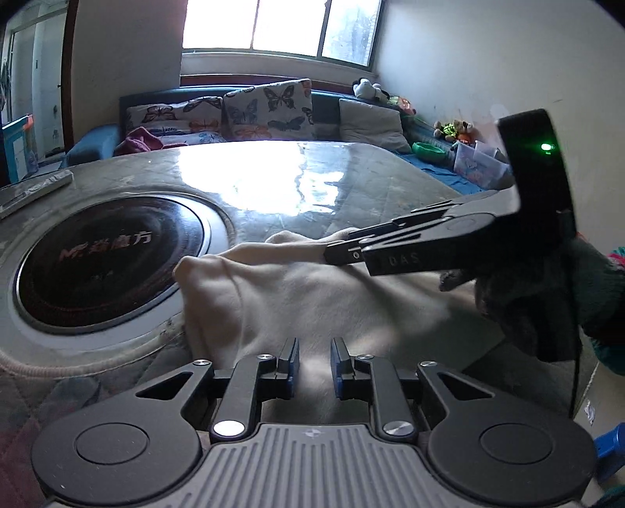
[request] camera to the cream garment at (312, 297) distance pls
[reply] ~19.1 centimeters.
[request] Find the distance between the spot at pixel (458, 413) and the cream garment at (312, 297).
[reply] ~13.7 centimeters.
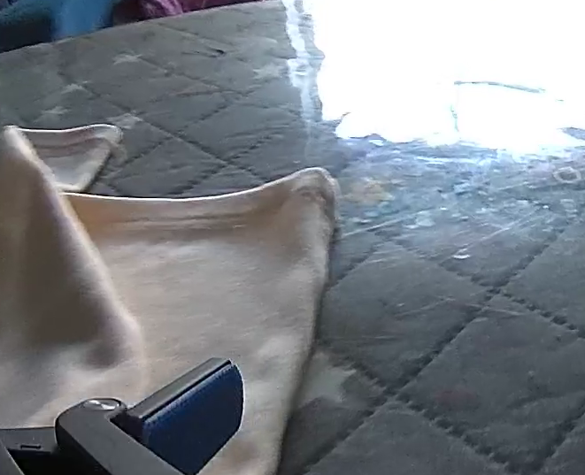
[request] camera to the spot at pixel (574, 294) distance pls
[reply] ~21.6 centimeters.
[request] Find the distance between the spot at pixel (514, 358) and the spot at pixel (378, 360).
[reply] ~4.5 centimeters.
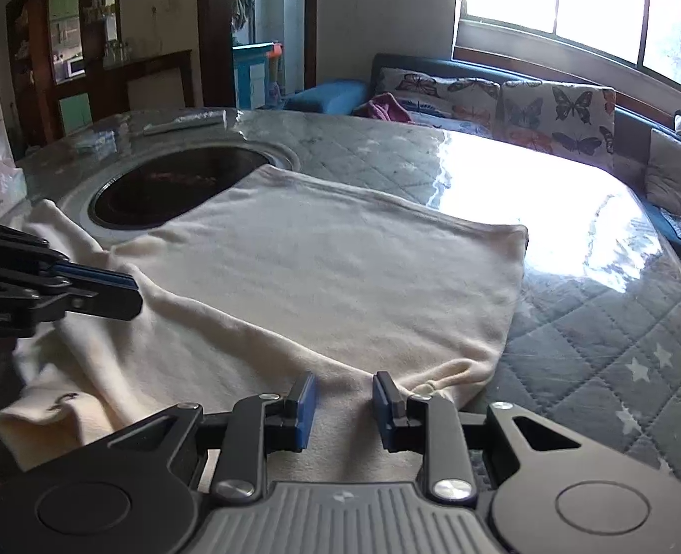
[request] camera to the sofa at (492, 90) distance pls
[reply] ~155.7 centimeters.
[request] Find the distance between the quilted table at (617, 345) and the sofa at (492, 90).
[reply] ~175.3 centimeters.
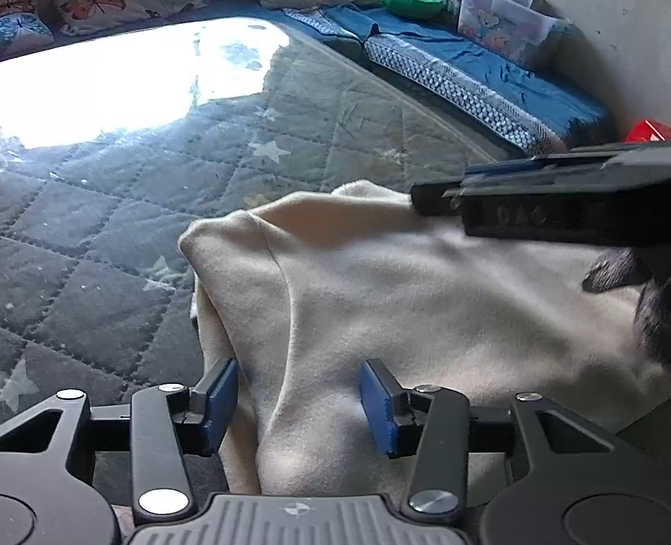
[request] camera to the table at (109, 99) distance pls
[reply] ~31.9 centimeters.
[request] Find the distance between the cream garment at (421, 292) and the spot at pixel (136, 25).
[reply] ~161.8 centimeters.
